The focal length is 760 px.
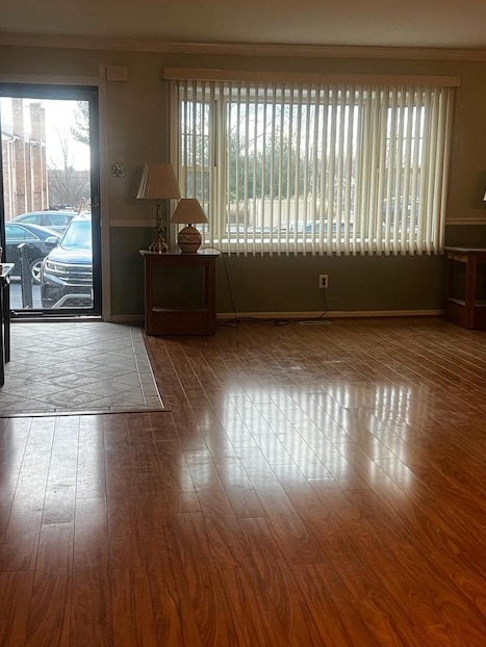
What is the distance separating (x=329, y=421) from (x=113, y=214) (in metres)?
3.49

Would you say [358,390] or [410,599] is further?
[358,390]

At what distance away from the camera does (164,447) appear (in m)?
3.62

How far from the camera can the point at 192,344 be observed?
596 centimetres

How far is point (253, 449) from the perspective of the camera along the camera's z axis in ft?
11.8

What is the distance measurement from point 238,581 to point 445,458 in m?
1.47

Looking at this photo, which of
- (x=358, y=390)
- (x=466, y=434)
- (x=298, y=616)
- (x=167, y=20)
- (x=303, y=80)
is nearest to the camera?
(x=298, y=616)

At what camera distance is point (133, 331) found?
6459mm

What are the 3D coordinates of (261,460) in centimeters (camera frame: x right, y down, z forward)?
(8, 62, 345)

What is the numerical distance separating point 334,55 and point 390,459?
4.48 meters

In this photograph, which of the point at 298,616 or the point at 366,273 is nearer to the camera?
the point at 298,616

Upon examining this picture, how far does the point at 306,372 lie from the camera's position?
508 cm

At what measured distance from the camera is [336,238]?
7.07m

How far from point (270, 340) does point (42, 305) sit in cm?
233

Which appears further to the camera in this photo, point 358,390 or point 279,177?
point 279,177

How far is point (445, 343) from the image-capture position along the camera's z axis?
6.09 metres

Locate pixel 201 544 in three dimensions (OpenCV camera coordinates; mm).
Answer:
(-143, 762, 2633)

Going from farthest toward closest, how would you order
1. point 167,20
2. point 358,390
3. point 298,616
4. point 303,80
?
point 303,80 > point 167,20 > point 358,390 > point 298,616

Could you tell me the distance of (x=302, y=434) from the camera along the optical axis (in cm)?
382

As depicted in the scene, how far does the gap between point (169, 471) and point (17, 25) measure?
13.7ft

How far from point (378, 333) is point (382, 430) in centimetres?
271

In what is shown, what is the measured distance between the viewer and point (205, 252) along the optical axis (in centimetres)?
648

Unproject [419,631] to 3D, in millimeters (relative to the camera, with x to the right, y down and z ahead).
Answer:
(492, 859, 2129)
